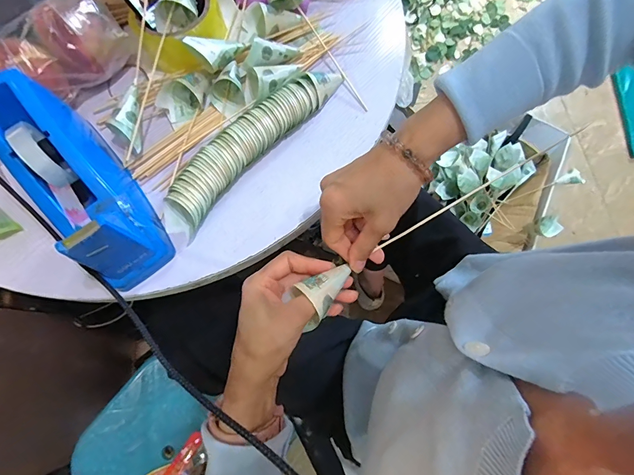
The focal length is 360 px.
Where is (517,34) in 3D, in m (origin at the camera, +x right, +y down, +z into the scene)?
(0.138, -0.140, 0.248)

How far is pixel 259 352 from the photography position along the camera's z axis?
293 millimetres

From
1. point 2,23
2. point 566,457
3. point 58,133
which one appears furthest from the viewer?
point 2,23

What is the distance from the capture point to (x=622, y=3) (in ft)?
0.727

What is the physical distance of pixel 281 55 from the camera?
0.420m

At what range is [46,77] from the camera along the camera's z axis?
0.380m

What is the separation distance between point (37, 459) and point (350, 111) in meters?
0.825

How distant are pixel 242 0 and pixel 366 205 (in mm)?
355

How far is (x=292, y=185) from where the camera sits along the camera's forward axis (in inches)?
15.81

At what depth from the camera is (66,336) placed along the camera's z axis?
818 millimetres

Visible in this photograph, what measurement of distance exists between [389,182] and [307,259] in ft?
0.361

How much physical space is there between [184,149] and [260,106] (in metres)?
0.101

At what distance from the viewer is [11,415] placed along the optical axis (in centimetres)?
66.9

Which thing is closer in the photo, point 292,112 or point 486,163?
point 292,112

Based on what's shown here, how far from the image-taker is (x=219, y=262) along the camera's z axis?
382 mm

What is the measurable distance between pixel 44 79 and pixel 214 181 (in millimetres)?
210

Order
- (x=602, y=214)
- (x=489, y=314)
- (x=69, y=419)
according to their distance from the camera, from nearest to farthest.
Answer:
1. (x=489, y=314)
2. (x=69, y=419)
3. (x=602, y=214)

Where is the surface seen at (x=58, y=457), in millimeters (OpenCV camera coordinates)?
(-498, 424, 700)

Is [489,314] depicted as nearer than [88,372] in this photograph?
Yes

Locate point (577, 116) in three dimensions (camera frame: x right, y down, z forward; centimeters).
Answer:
(86.3, -40.1, 119.6)

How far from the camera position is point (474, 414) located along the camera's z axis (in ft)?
0.658

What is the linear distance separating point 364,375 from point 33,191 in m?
0.397

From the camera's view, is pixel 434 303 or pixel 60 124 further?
pixel 434 303
